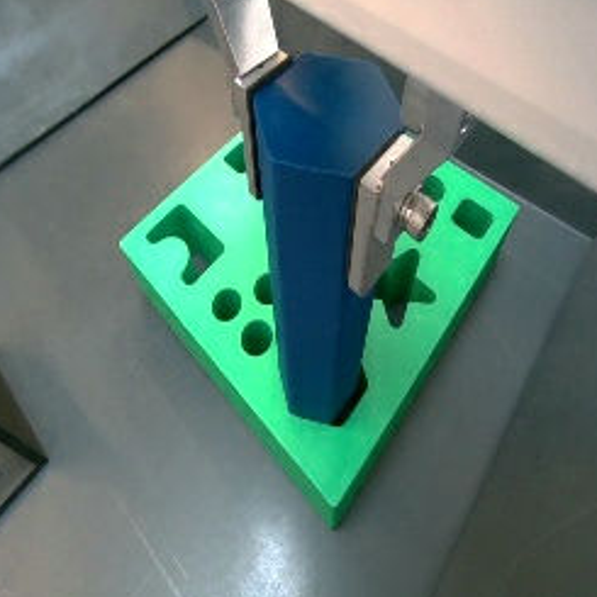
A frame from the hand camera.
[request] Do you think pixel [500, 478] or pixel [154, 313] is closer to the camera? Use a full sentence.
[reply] Between pixel [500, 478] and pixel [154, 313], the lens is nearest to pixel [500, 478].
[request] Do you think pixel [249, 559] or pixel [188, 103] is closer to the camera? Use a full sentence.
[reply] Between pixel [249, 559] and pixel [188, 103], the lens is nearest to pixel [249, 559].
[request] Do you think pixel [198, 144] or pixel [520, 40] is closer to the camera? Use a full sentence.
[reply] Between pixel [198, 144] and pixel [520, 40], the lens is nearest to pixel [520, 40].
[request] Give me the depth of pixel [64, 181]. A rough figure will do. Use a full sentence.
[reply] Relative to the camera, pixel [64, 181] sits at a depth of 42 centimetres.
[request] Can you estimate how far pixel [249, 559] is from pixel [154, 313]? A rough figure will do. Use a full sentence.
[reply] A straight line from pixel [154, 313] to pixel [249, 559] would be 18 centimetres long.
